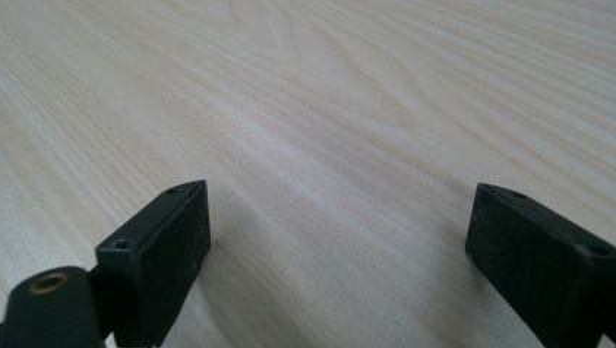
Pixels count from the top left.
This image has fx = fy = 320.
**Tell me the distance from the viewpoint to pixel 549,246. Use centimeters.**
6.4 centimeters

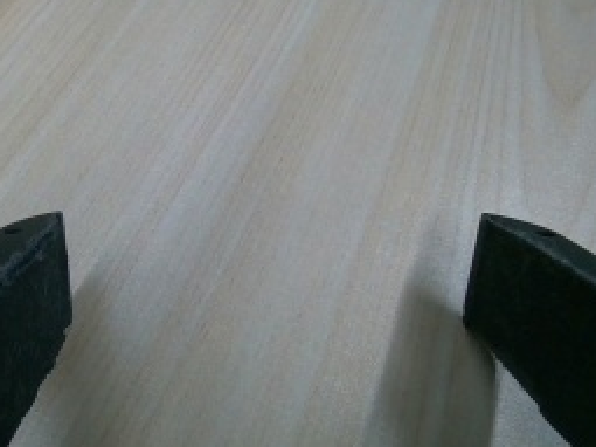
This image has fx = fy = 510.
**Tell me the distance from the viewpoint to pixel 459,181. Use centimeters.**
12.6 centimeters

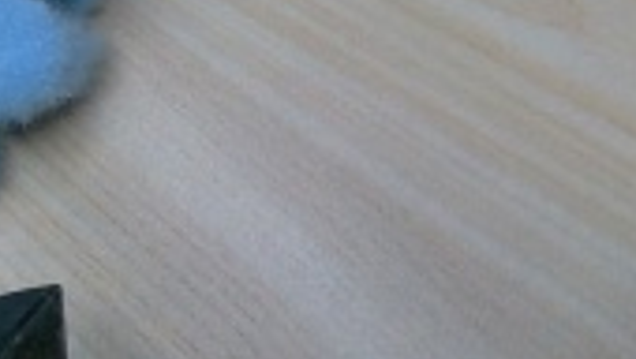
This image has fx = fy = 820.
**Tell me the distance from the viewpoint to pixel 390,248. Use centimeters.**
11.7 centimeters

